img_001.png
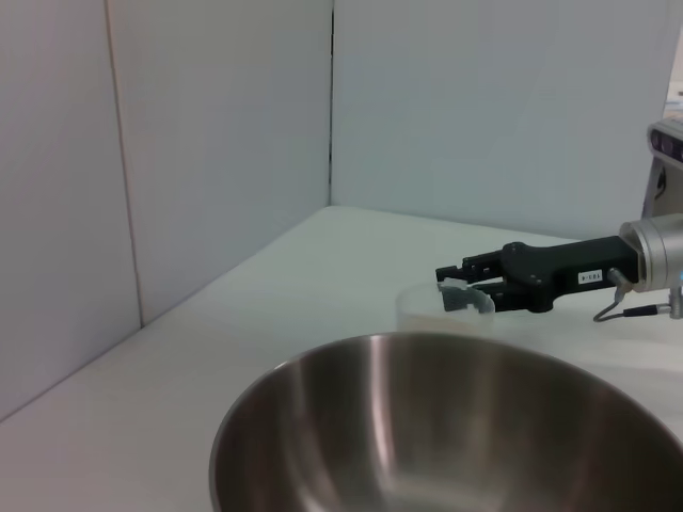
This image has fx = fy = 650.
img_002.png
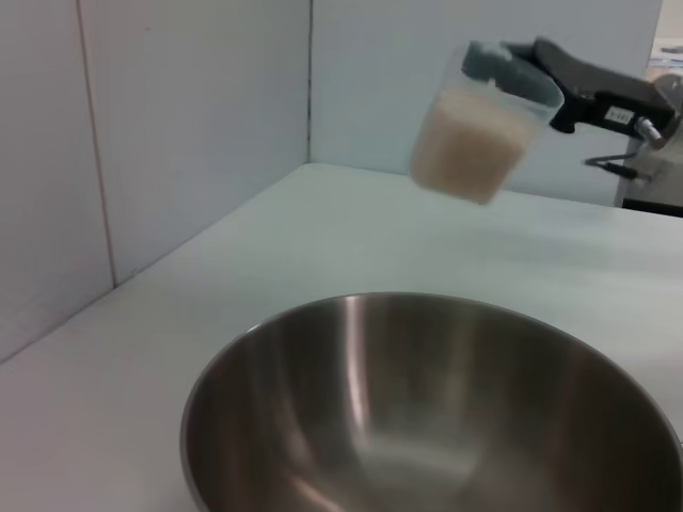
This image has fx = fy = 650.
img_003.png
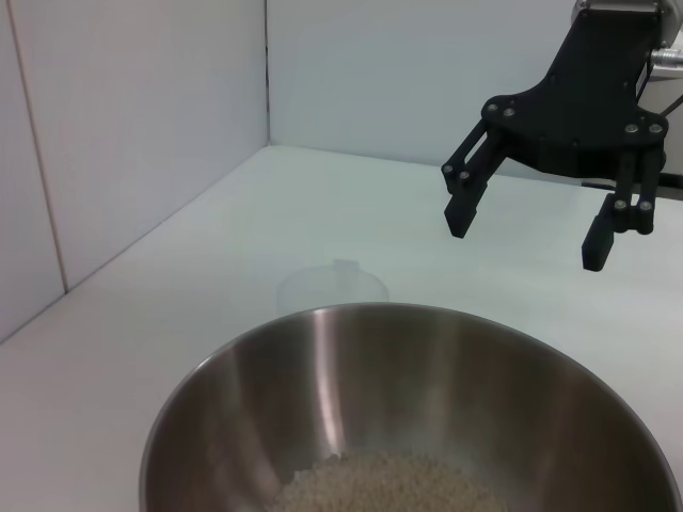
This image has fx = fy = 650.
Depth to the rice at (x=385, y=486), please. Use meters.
0.366 m.
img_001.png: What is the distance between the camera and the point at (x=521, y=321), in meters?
0.601 m.
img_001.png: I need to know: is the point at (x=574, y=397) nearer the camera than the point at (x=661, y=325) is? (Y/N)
Y.
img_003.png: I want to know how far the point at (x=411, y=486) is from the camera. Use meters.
0.367 m.
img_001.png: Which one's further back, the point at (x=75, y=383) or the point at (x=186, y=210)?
The point at (x=186, y=210).
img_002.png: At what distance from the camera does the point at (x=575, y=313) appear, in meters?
0.552 m.
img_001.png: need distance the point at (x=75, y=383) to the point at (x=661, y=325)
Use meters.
0.506 m.
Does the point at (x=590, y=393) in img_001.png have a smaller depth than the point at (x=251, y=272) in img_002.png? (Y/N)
Y.
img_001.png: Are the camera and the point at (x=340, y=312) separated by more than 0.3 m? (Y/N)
Y.
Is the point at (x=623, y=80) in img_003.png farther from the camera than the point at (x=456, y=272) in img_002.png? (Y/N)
N.
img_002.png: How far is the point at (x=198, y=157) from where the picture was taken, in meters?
0.642 m.
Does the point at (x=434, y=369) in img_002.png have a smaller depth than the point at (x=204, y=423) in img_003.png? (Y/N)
N.
